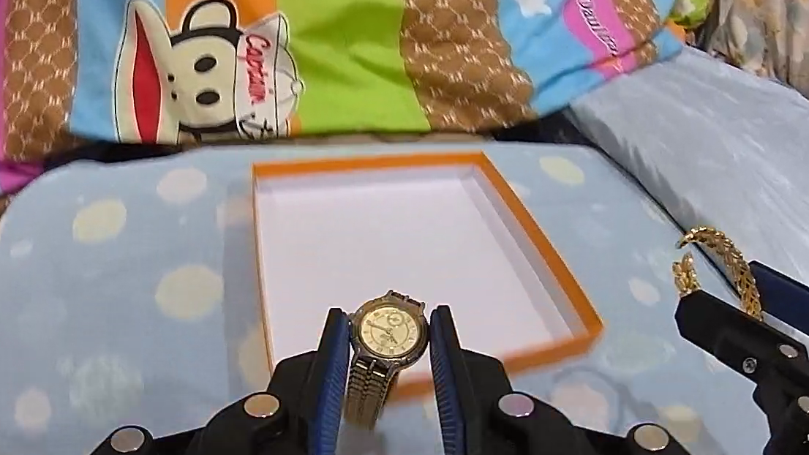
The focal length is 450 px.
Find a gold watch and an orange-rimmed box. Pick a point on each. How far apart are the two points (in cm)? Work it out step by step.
Gold watch: at (388, 327), depth: about 11.8 cm
Orange-rimmed box: at (433, 227), depth: about 36.2 cm
Gap across the image: about 3.9 cm
Depth gap = 36.2 - 11.8 = 24.4 cm
Distance = sqrt(gap across the image^2 + depth gap^2) = sqrt(3.9^2 + 24.4^2) = 24.7 cm
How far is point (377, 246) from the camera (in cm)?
33.9
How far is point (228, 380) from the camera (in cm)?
23.7
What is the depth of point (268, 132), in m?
0.464
